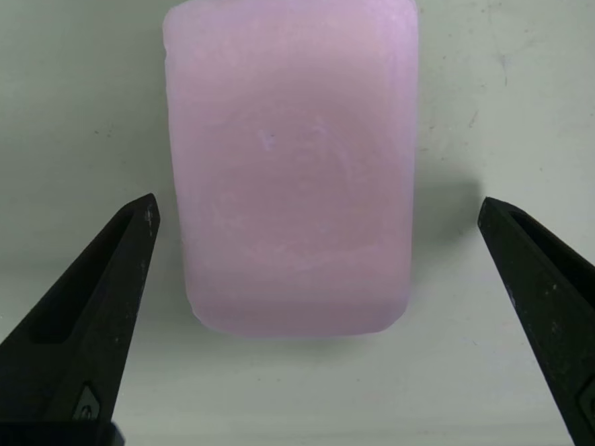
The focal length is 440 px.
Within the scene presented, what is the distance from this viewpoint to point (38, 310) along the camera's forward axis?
7.9 cm

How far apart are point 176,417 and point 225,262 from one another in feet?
0.255

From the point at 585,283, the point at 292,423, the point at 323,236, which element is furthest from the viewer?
the point at 292,423

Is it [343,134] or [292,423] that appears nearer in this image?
[343,134]

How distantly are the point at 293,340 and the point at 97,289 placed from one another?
77mm

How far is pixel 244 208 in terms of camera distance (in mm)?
106

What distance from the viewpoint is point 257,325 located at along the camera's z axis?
11.5 cm

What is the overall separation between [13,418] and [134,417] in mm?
102

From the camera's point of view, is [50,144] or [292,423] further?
[292,423]

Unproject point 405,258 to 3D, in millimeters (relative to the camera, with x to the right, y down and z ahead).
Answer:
(27, 9, 112)

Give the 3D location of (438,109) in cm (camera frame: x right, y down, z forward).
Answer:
(4.1, -3.3, 12.7)

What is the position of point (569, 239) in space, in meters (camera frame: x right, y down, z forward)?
(0.086, 0.005, 0.138)

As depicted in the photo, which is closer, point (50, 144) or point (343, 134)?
point (343, 134)

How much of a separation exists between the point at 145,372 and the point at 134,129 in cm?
8.2

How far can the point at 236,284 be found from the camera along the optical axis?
0.111m

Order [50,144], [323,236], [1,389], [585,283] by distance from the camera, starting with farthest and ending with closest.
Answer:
1. [50,144]
2. [323,236]
3. [585,283]
4. [1,389]

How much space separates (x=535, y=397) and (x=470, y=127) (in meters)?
0.097

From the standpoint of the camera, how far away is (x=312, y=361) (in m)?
0.148

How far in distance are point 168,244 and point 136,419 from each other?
6.7cm

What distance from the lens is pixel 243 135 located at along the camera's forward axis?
0.102m

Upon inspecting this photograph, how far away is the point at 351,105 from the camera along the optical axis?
0.331ft

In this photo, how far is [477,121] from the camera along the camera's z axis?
0.128 meters

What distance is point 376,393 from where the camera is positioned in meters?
0.151
